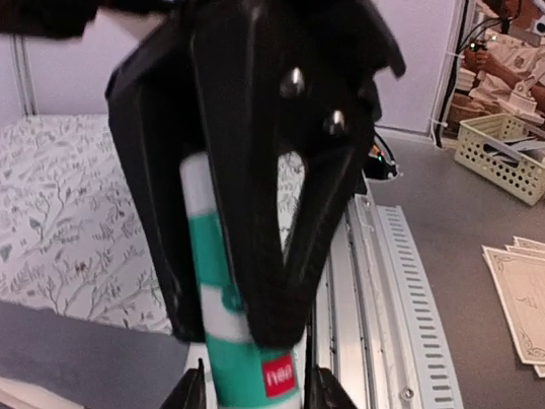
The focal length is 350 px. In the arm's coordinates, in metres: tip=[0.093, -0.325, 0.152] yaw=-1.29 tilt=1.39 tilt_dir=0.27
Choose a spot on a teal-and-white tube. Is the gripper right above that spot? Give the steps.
Teal-and-white tube: at (254, 379)
Spot straight below the gripper: (258, 382)
Offset right in the image ≈ -0.002 m
Offset up in the image ≈ -0.008 m
Image right, in the arm's axes = (cos(yaw), sin(yaw)) = (cos(-1.29), sin(-1.29)) = (0.277, -0.961)
Image up, in the arm's axes = (-sin(yaw), cos(yaw)) = (0.961, 0.277)
Move = offset right × image right + offset up × image up = -0.002 × (0.277, -0.961) + (-0.008) × (0.961, 0.277) = (-0.008, 0.000) m
Goal = tip + move = (0.093, -0.325) + (-0.008, 0.000) = (0.085, -0.325) m
Length of the move = √((-0.008)² + 0.000²) = 0.008 m
Lined up (within 0.02 m)? 0.008 < 0.02, so yes
